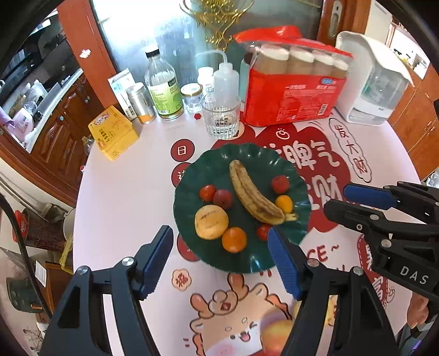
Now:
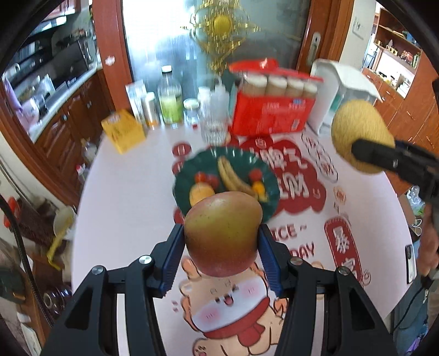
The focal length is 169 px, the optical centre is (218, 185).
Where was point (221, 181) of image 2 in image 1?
[235, 196]
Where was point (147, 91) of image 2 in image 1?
[136, 81]
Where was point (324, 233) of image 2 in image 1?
[356, 251]
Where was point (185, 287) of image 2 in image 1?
[197, 325]
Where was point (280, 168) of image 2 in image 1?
[308, 167]
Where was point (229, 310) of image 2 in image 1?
[245, 345]
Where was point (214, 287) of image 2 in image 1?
[228, 325]
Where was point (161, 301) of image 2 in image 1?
[170, 337]
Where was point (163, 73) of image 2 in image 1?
[148, 55]
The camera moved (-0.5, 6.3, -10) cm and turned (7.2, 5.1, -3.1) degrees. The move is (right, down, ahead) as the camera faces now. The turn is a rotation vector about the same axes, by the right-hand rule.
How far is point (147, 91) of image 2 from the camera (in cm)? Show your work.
In image 1: (136, 81)
Lens distortion: too large to triangulate
Depth ≈ 48.9 cm
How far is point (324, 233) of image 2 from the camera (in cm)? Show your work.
In image 1: (356, 251)
Lens distortion: too large to triangulate
Depth ≈ 34.5 cm
